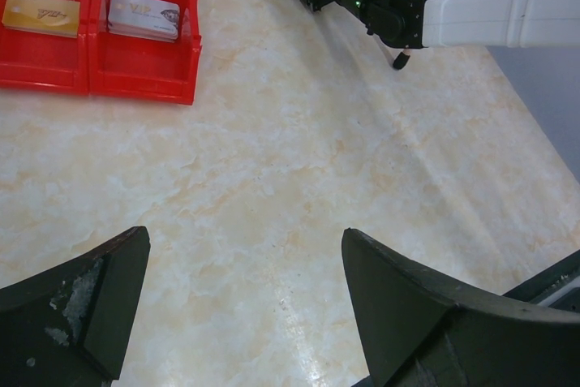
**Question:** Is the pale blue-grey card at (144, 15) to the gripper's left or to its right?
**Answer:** left

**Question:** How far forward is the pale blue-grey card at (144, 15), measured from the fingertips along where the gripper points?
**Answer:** about 40 centimeters

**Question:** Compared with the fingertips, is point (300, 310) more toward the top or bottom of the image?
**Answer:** bottom

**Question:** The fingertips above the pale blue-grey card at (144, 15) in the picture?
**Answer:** no

